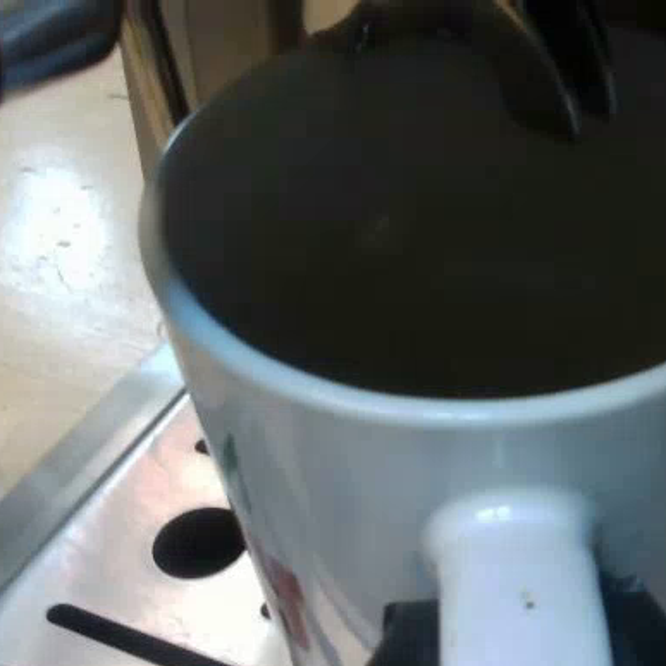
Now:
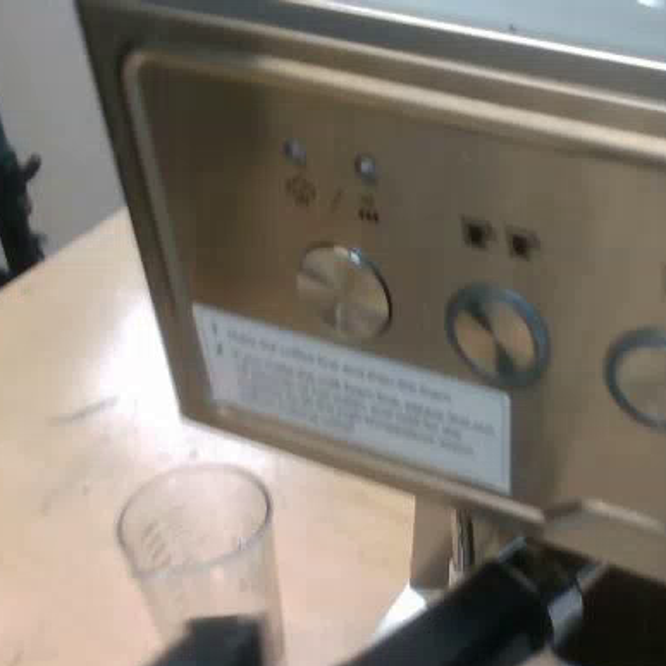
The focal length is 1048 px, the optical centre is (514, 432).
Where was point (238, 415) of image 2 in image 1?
out of view
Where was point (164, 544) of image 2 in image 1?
out of view
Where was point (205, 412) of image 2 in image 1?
out of view
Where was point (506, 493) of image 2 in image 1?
out of view
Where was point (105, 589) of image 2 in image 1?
out of view
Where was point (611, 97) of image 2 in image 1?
out of view
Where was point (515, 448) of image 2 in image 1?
out of view
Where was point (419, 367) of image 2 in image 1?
out of view
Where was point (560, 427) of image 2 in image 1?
out of view
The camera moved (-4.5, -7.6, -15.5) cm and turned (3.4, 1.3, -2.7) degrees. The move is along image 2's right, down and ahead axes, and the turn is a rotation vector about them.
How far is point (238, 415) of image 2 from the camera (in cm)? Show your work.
Match in image 1: out of view, so can't triangulate
Estimated depth ≈ 22.6 cm
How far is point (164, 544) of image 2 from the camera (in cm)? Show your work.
Match in image 1: out of view, so can't triangulate
Estimated depth ≈ 37.9 cm
